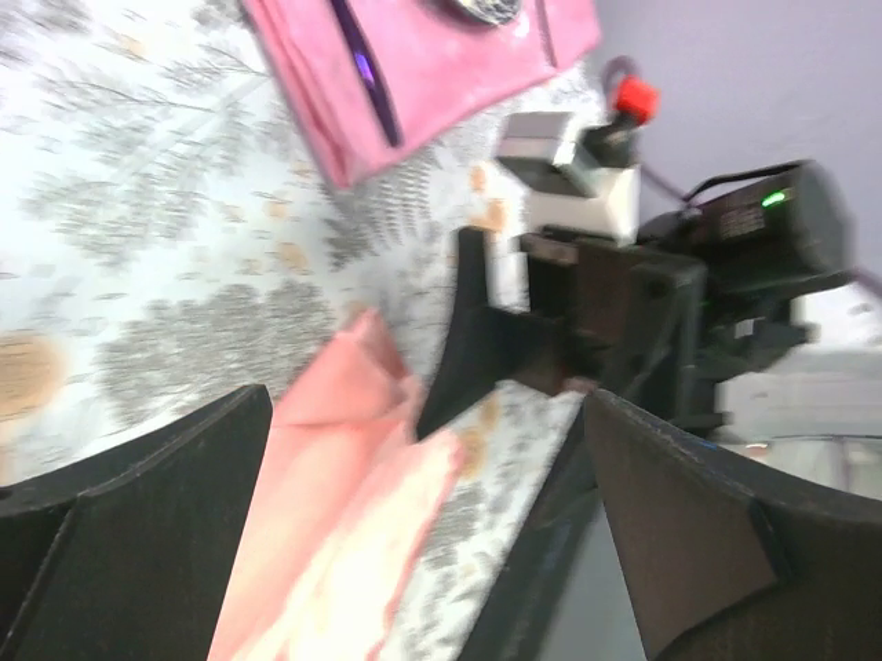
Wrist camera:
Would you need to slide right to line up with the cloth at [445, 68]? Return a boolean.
True
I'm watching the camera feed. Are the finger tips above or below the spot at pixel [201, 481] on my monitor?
Above
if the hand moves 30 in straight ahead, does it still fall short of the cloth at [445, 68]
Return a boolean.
False
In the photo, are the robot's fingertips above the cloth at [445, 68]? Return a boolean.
False
